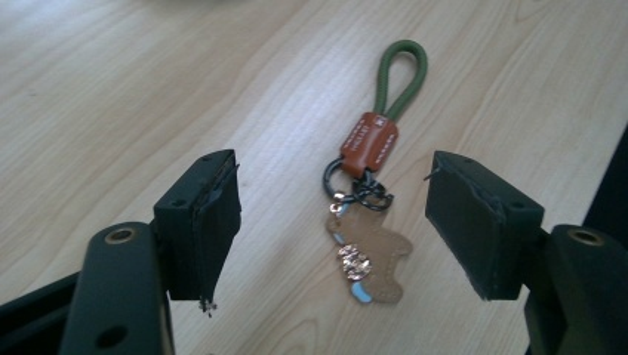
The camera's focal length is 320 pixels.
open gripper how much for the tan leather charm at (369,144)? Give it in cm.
roughly 2.4 cm
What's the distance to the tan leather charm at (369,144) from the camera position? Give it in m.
It's roughly 0.187 m from the lens.
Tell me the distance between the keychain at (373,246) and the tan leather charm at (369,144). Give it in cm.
Straight line: 5.8 cm.
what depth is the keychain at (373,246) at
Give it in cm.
I'd say 17.9 cm.
